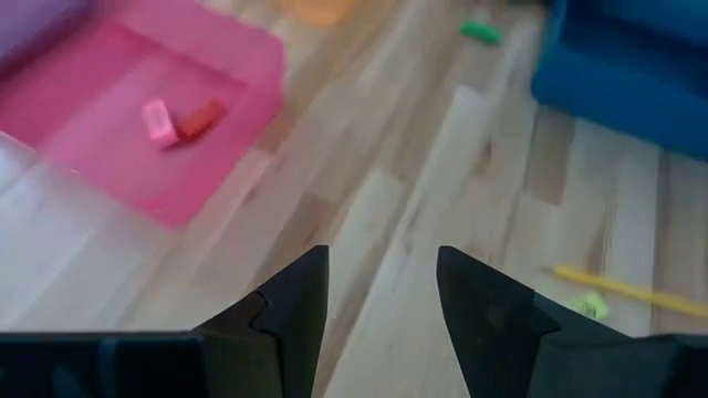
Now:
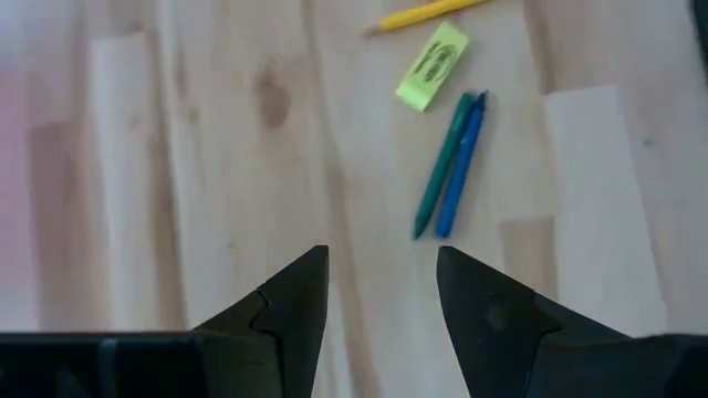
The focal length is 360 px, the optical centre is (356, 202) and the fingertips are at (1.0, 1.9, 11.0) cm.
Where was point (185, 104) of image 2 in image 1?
[407, 237]
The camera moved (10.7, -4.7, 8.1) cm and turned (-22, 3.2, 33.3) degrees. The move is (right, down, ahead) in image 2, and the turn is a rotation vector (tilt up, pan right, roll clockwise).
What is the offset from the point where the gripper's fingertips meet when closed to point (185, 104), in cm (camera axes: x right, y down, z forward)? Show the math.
Same point in image 1: (407, 237)
Lens distortion: small
Without the rotation = (407, 237) rotated by (22, -3.2, -33.3) degrees = (360, 74)
Shift in x = 360 - 185 = 175 px
Pixels from centre = 360 - 356 = 4 px
Depth = (focal length · move right - pixels from centre · move ahead) / shift = (360 · 10.7 - 4 · 8.1) / 175 = (3852 - 32.4) / 175 = 3819.6 / 175 = 21.8 cm
Right of the camera ≈ -10.5 cm
Down from the camera ≈ -6.0 cm
From the fingertips = (right, down, depth) - fingertips = (-10.5, -6.0, 21.8) - (1.0, 1.9, 11.0) = (-11.5, -7.9, 10.8) cm
Between the fingers? no
